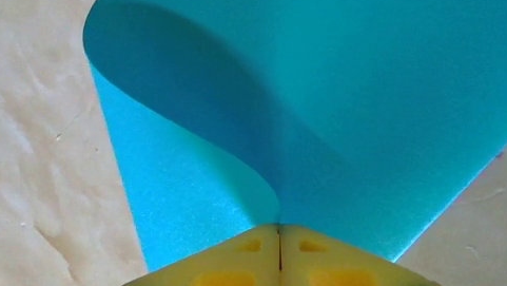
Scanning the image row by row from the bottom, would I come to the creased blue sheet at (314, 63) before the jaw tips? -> No
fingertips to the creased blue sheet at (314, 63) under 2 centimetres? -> No
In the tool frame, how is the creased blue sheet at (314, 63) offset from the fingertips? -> 0.8 centimetres to the right, 3.6 centimetres up, 2.0 centimetres forward
